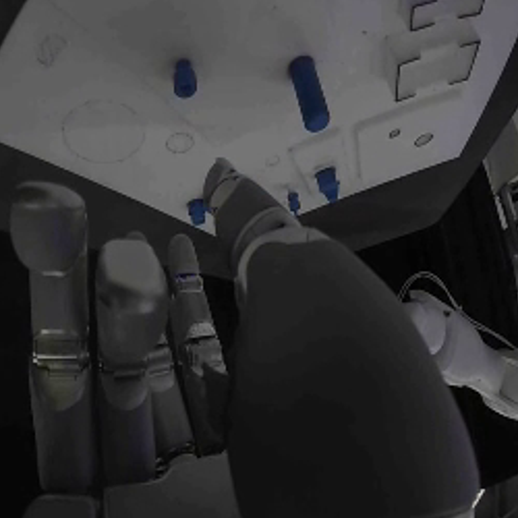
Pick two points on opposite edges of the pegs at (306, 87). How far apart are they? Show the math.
True span ≈ 4.1 cm
Edge pixels: (297, 56), (320, 132)
Span in the image = √((320 − 297)² + (132 − 56)²) = 79 px
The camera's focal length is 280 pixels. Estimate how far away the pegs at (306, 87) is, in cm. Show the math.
Distance = focal length × true span ÷ span in the image = 280 × 4.1 ÷ 79 = 14.5 cm
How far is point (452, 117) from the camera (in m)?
0.222
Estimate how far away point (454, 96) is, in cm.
19.5
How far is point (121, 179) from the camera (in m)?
0.231
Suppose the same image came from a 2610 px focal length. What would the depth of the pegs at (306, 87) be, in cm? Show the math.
Distance = focal length × true span ÷ span in the image = 2610 × 4.1 ÷ 79 = 135.5 cm
